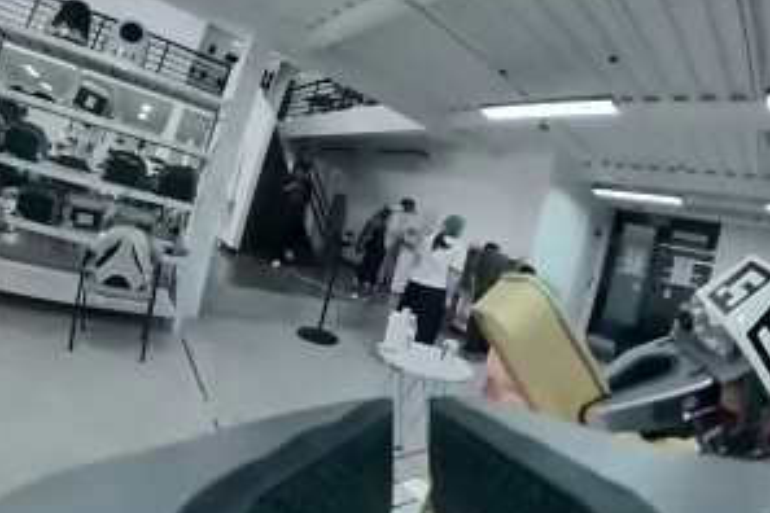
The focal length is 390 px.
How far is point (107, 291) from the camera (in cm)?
199.5
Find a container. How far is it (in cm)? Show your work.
Position in the image: (540, 343)
Edge pixels: (505, 371), (571, 329)
Size in the image = √((571 - 505)² + (371 - 329)²) = 78 px
Physical size ≈ 6.2 cm
Depth = focal length · physical size / size in the image = 390 · 6.2 / 78 = 31.0 cm
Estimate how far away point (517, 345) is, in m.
0.291
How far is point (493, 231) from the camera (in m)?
4.481
